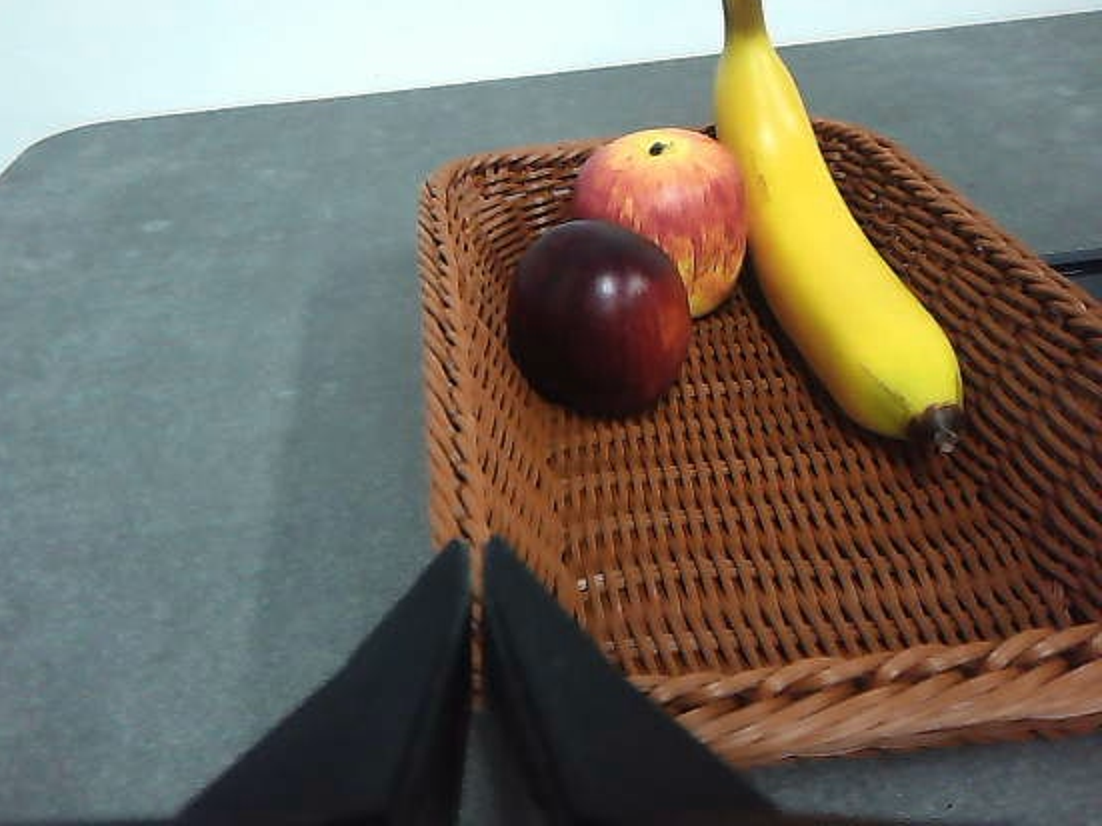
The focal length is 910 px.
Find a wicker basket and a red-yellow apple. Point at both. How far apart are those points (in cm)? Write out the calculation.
Wicker basket: pixel (783, 565), depth: about 26.2 cm
Red-yellow apple: pixel (675, 207), depth: about 33.2 cm
Gap in the image plane: about 11.5 cm
Depth gap = 33.2 - 26.2 = 7.0 cm
Total distance = sqrt(gap in the image plane^2 + depth gap^2) = sqrt(11.5^2 + 7.0^2) = 13.5 cm
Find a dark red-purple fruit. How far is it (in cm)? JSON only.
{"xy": [599, 319], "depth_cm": 29.6}
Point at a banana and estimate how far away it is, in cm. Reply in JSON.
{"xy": [825, 247], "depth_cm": 33.2}
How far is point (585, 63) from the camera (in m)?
0.719
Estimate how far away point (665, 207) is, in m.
0.332
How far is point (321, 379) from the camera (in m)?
0.378
